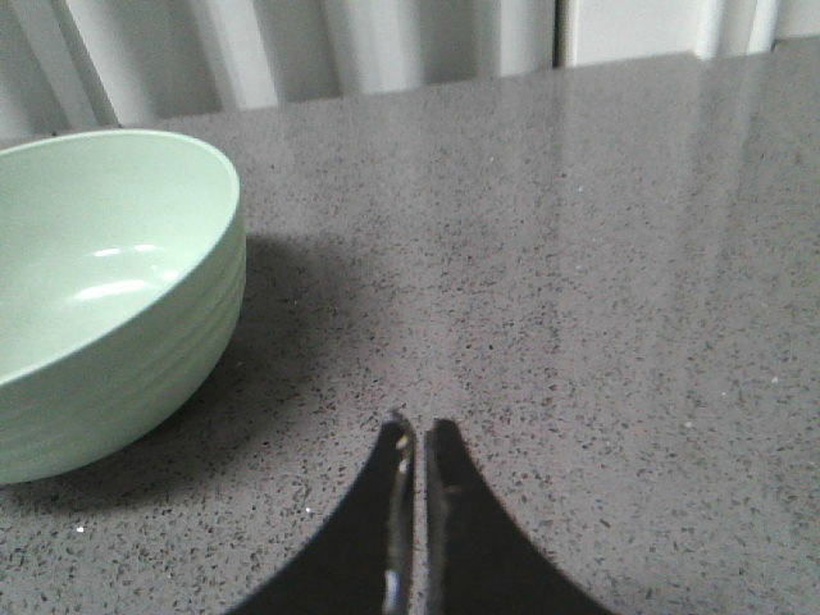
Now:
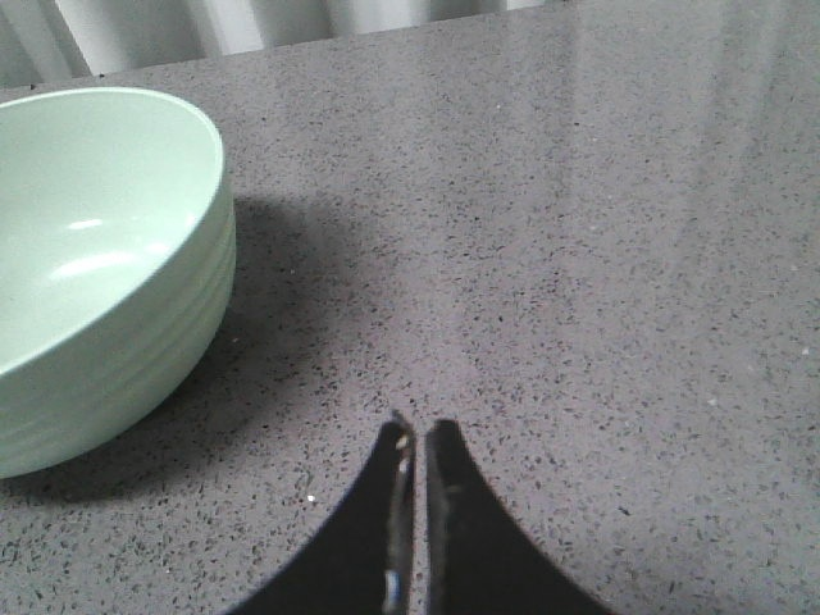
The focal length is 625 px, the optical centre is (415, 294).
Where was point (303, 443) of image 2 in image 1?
[301, 459]
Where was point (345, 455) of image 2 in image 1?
[341, 470]
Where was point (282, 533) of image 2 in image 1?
[280, 542]
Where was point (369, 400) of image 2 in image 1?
[366, 420]
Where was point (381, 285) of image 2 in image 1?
[379, 315]
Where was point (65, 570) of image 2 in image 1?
[70, 575]
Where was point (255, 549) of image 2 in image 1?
[254, 556]
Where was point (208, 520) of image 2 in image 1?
[209, 529]
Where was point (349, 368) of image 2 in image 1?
[347, 390]
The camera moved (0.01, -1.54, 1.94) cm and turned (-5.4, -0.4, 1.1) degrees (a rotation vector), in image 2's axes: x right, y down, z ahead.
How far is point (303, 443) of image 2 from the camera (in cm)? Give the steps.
In image 1: (301, 459)
Lens distortion: small
Without the rotation = (301, 459) rotated by (5.4, 0.4, -1.1) degrees = (310, 399)
Parallax in y = 399 - 443 = -44 px
Pixels from centre = 399 - 294 = 105 px
Depth = (focal length * move down - pixels from centre * move ahead) / parallax = (625 * (-1.54) - 105 * 1.94) / (-44) = (-962.5 - 203.7) / (-44) = -1166.2 / (-44) = 26.5 cm
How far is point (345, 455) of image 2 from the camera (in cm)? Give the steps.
In image 1: (341, 470)
Lens distortion: small
Without the rotation = (341, 470) rotated by (5.4, 0.4, -1.1) degrees = (350, 409)
Parallax in y = 409 - 455 = -46 px
Pixels from centre = 409 - 294 = 115 px
Depth = (focal length * move down - pixels from centre * move ahead) / parallax = (625 * (-1.54) - 115 * 1.94) / (-46) = (-962.5 - 223.1) / (-46) = -1185.6 / (-46) = 25.8 cm
